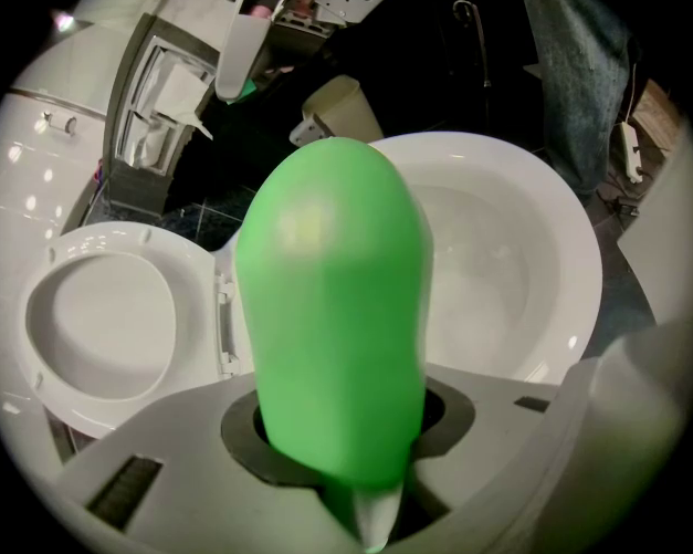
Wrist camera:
How far is the point at (222, 221) from where the picture was taken? 22 in
How far away from the viewer does the point at (308, 257) sit? 2 in
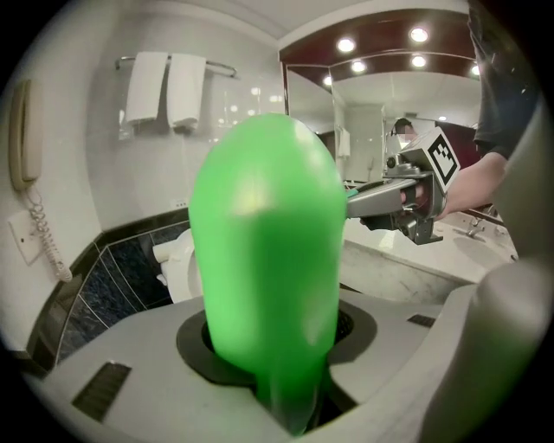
How far is the point at (346, 147) from where the picture was taken? 74 in
How far away from the viewer does the point at (381, 220) sit? 7 in
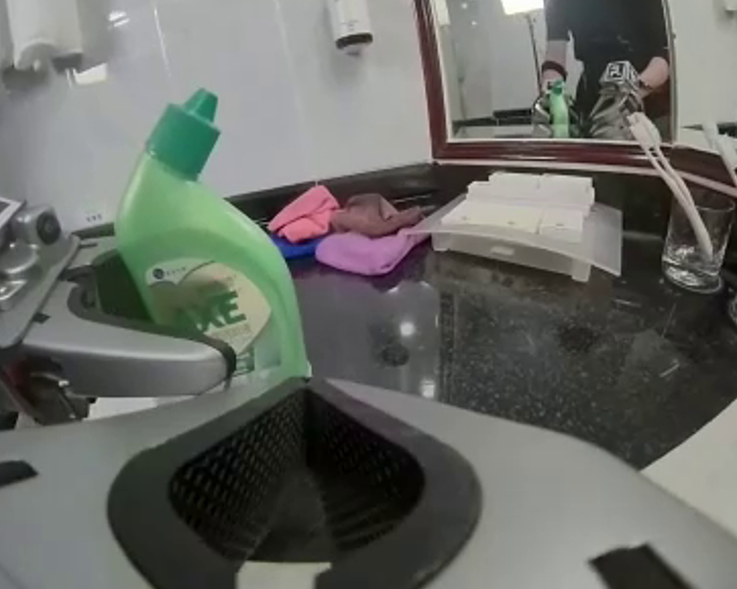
How far is the point at (318, 106) from where the picture was taken? 18 in
How far away from the viewer does the point at (249, 23) sit? 14 in
